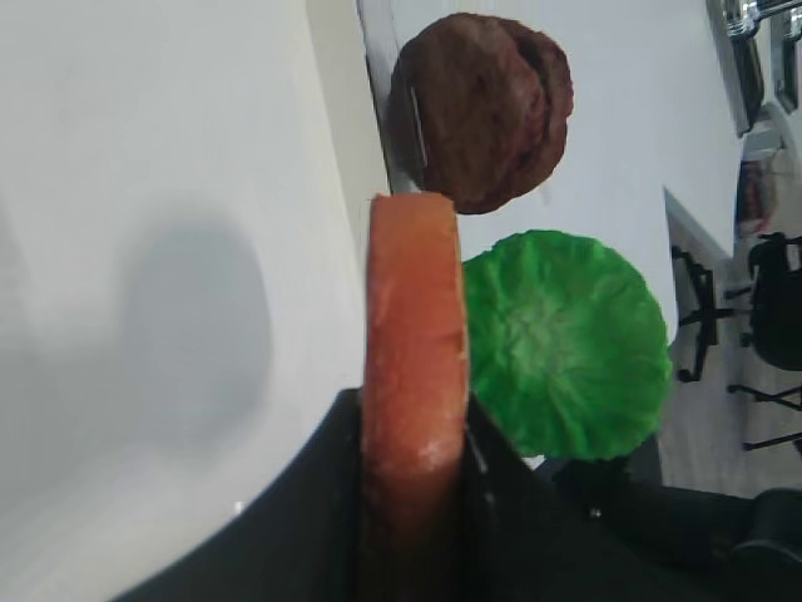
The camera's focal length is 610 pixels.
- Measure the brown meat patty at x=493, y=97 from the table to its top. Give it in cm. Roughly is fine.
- About 10 centimeters.
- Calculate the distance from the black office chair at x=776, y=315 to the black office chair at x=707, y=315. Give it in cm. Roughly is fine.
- About 29 centimeters.
